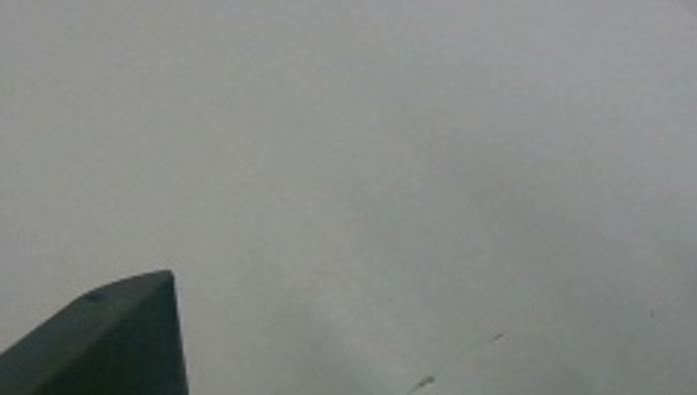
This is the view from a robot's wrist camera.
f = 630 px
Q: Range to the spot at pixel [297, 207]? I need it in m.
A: 0.158 metres
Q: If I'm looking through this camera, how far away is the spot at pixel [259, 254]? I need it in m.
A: 0.153 metres
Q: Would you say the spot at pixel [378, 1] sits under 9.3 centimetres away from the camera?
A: No
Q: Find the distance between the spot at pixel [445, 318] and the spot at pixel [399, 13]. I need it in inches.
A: 3.7 inches
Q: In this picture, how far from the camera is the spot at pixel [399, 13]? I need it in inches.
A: 7.4 inches
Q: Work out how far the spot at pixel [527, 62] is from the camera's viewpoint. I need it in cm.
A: 17.0 centimetres
